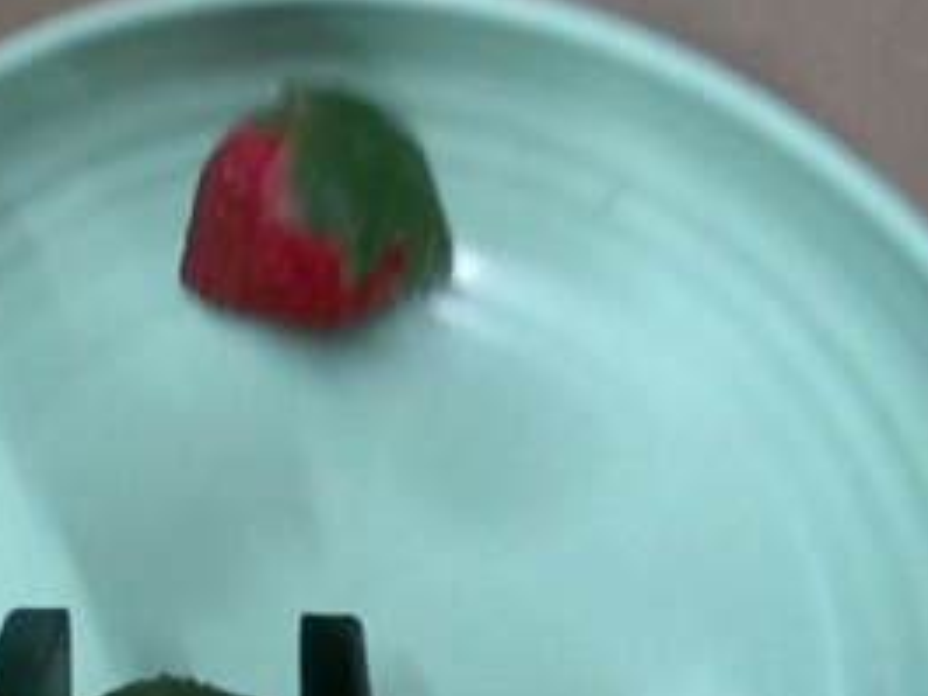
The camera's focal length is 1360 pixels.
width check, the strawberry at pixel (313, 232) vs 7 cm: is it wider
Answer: no
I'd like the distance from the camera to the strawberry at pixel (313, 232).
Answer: 16.9 cm
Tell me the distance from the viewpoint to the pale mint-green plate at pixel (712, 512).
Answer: 18.2 cm
